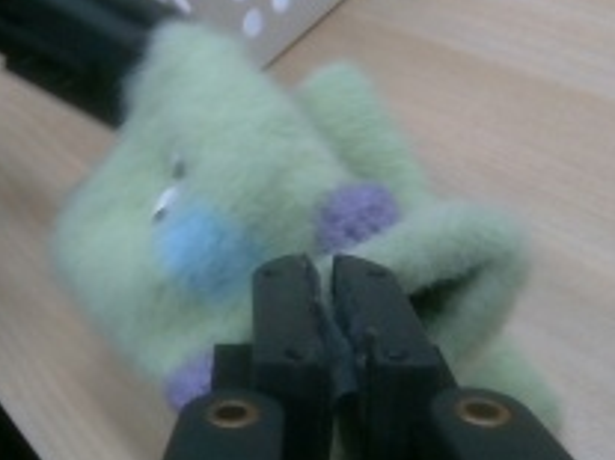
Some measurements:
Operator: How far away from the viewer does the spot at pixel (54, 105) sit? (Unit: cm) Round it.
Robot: 28 cm.
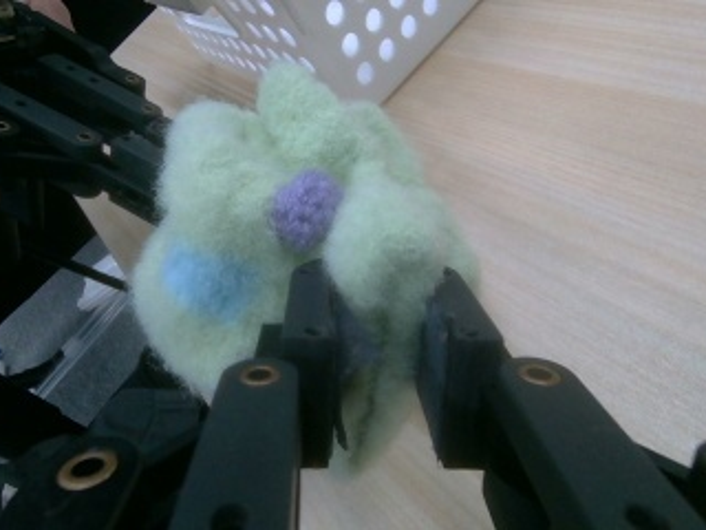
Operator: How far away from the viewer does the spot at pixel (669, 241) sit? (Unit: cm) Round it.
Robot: 14 cm.
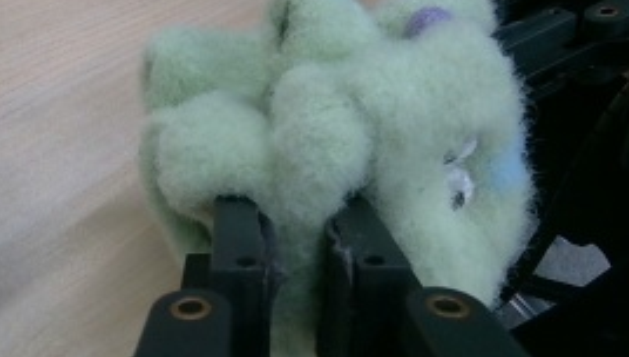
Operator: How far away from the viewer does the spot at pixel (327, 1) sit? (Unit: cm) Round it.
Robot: 9 cm.
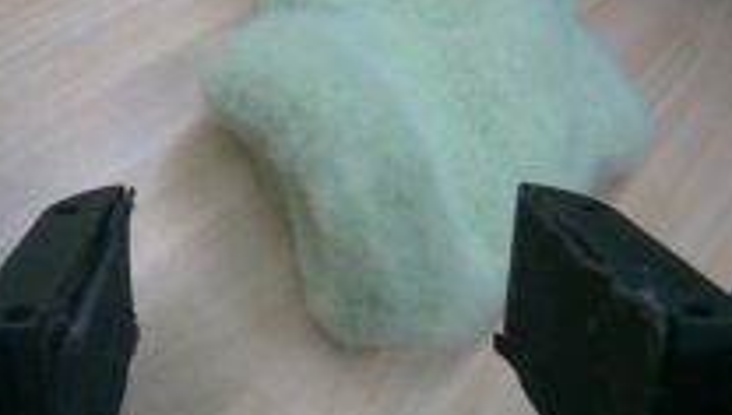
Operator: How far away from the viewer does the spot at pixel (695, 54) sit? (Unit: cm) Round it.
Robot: 24 cm.
